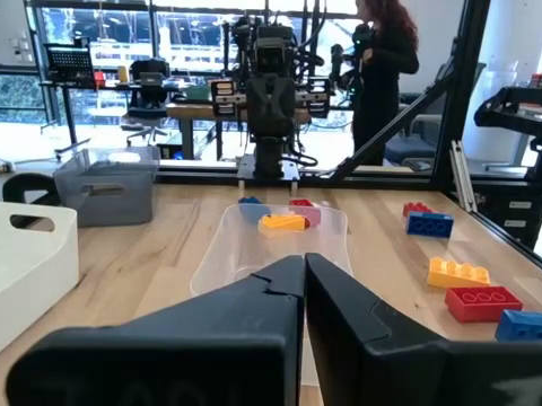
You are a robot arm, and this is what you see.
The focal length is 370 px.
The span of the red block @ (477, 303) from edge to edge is 1.4 in.
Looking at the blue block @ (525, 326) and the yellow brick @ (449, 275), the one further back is the yellow brick.
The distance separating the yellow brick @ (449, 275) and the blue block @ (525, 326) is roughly 4.1 in.
